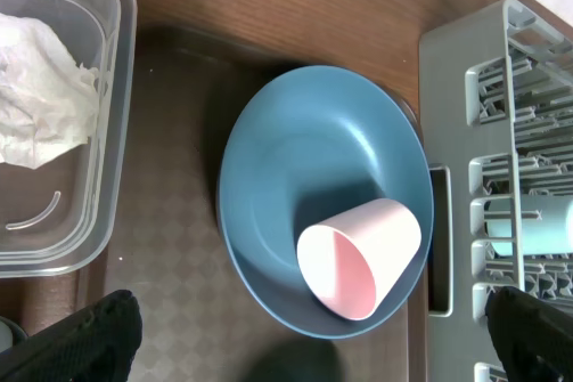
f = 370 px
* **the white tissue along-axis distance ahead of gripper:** 90 millimetres.
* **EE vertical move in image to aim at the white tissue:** Up.
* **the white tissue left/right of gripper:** Left.
